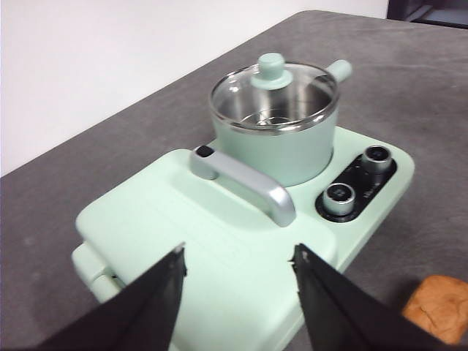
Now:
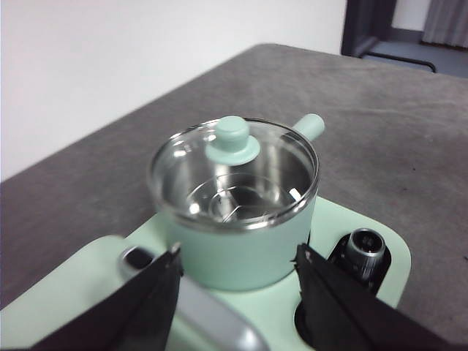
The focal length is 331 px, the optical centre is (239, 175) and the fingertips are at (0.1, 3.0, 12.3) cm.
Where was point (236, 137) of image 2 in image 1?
[273, 67]
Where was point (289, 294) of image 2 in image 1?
[313, 189]
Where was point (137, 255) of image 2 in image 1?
[204, 149]
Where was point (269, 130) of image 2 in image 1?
[302, 70]
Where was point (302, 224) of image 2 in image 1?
[322, 135]
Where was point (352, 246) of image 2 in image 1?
[364, 158]
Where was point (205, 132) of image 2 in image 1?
[252, 73]
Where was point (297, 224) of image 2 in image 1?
[318, 133]
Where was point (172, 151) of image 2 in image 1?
[228, 86]
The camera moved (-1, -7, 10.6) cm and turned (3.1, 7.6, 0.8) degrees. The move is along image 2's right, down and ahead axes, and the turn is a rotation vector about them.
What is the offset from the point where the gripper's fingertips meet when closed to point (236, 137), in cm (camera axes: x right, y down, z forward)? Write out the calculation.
Same point in image 1: (273, 67)
Lens distortion: small
Corrected for the turn = (273, 67) rotated by (-3.1, -7.6, -0.8) degrees = (227, 87)
Disparity in y = 87 - 137 = -50 px
Pixels from centre = 87 - 175 = -88 px
Depth = (focal length * move down - pixels from centre * move ahead) / disparity = (331 * (-7) - (-88) * 10.6) / (-50) = (-2317 - (-932.8)) / (-50) = -1384.2 / (-50) = 27.7 cm
Right of the camera = (x - centre x) * depth / focal length = (236 - 239) * 27.7 / 331 = -0.3 cm
Down from the camera = (y - centre y) * depth / focal length = (137 - 175) * 27.7 / 331 = -3.2 cm
From the fingertips = (right, down, depth) - fingertips = (-0.3, -3.2, 27.7) - (0.1, 3.0, 12.3) = (-0.4, -6.2, 15.4) cm
Between the fingers? no
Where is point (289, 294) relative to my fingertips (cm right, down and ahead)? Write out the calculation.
Same point in image 1: (313, 189)
Lens distortion: small
Corrected for the turn = (313, 189) rotated by (-3.1, -7.6, -0.8) degrees = (268, 206)
Disparity in y = 206 - 294 = -88 px
Pixels from centre = 206 - 175 = 31 px
Depth = (focal length * move down - pixels from centre * move ahead) / disparity = (331 * (-7) - 31 * 10.6) / (-88) = (-2317 - 328.6) / (-88) = -2645.6 / (-88) = 30.1 cm
Right of the camera = (x - centre x) * depth / focal length = (289 - 239) * 30.1 / 331 = 4.5 cm
Down from the camera = (y - centre y) * depth / focal length = (294 - 175) * 30.1 / 331 = 10.8 cm
From the fingertips = (right, down, depth) - fingertips = (4.5, 10.8, 30.1) - (0.1, 3.0, 12.3) = (4.4, 7.8, 17.8) cm
Between the fingers? no
